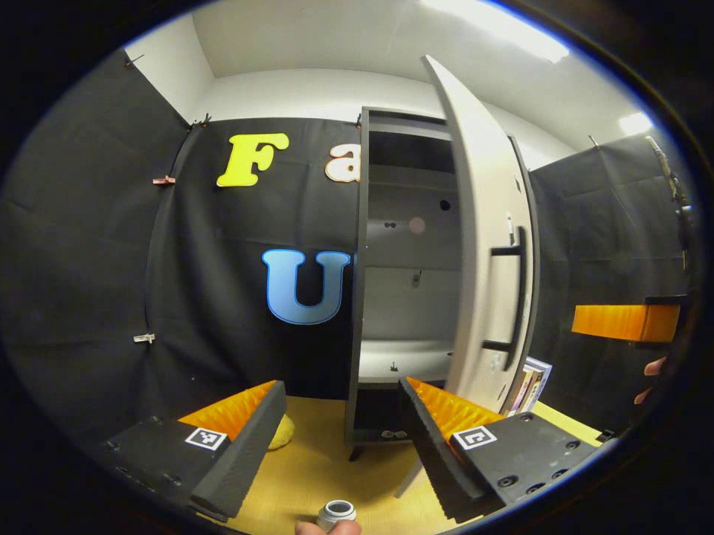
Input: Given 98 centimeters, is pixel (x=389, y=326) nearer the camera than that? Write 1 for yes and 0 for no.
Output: 1
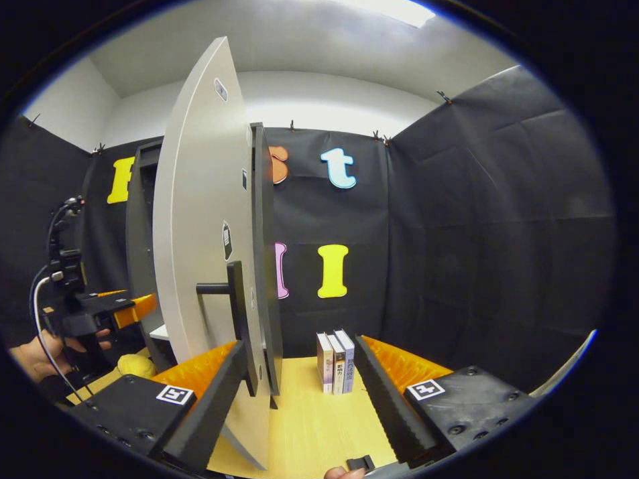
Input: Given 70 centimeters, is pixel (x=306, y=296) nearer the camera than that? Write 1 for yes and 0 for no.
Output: 0
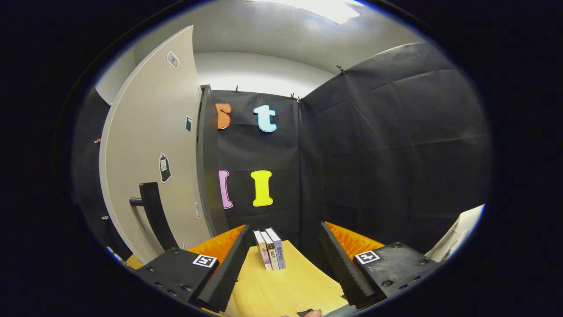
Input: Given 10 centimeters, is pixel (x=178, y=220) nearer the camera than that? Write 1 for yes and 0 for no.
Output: 0
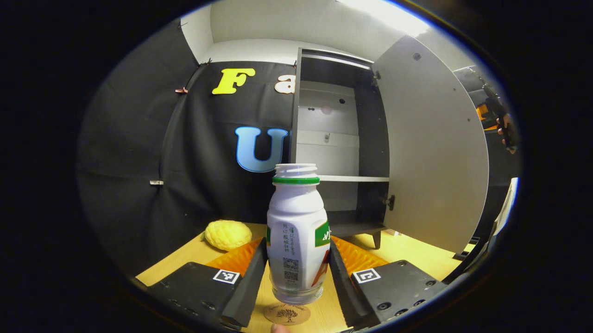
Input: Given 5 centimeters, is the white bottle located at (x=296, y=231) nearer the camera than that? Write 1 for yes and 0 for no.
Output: 0
